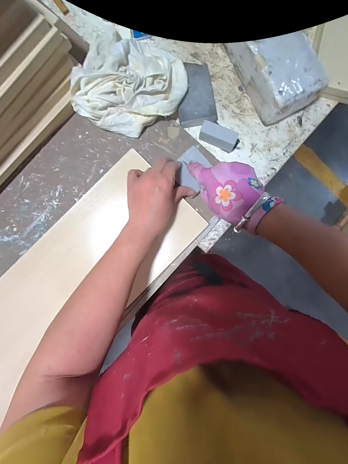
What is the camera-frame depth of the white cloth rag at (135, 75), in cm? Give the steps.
Opposite edges: (78, 65), (172, 114)
Physical size parallel to the image plane ~ 18.2 cm
Apparent size = sqrt((172 - 78)**2 + (114 - 65)**2) = 106 px
Focal length ~ 200 px
Distance from the camera = focal length * physical size / apparent size = 200 * 18.2 / 106 = 34.3 cm
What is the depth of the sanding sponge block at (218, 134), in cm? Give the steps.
Opposite edges: (200, 127), (236, 144)
Physical size parallel to the image plane ~ 7.7 cm
Apparent size = sqrt((236 - 200)**2 + (144 - 127)**2) = 40 px
Distance from the camera = focal length * physical size / apparent size = 200 * 7.7 / 40 = 38.5 cm
